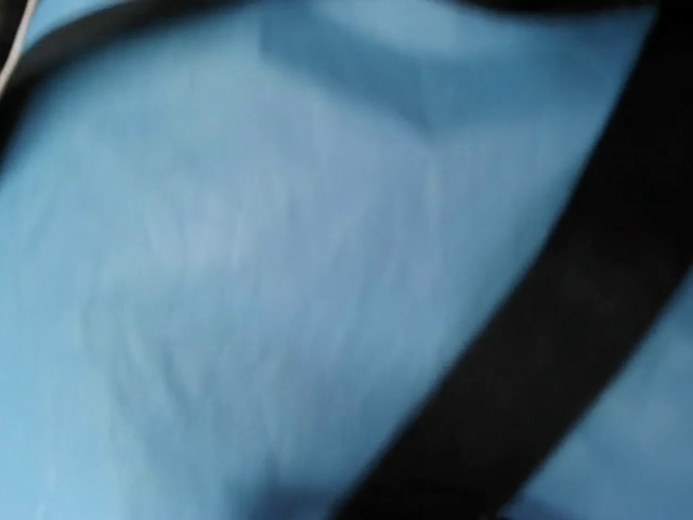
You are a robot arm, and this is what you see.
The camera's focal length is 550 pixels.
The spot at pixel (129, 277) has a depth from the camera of 99 millimetres.
